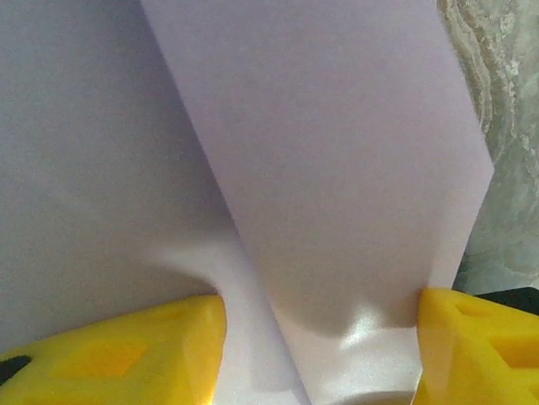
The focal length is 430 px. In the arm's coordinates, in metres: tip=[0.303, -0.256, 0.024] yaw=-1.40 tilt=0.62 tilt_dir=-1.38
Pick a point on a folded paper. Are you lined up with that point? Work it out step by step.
Folded paper: pixel (315, 107)
Where the gripper would land if lowered straight down: (305, 302)
Error right in the picture ≈ 0.004 m
Error up in the picture ≈ 0.045 m
Picture right, in the arm's axes = (cos(yaw), sin(yaw)) = (cos(-1.40), sin(-1.40)) = (0.170, -0.985)
Picture up, in the arm's axes = (-sin(yaw), cos(yaw)) = (0.985, 0.170)
Move = error right × picture right + error up × picture up = 0.004 × (0.170, -0.985) + 0.045 × (0.985, 0.170) = (0.045, 0.004) m
Goal = tip + move = (0.303, -0.256) + (0.045, 0.004) = (0.348, -0.252) m
Distance to move = √(0.045² + 0.004²) = 0.045 m
Lined up (within 0.02 m)? 0.045 ≥ 0.02, so no
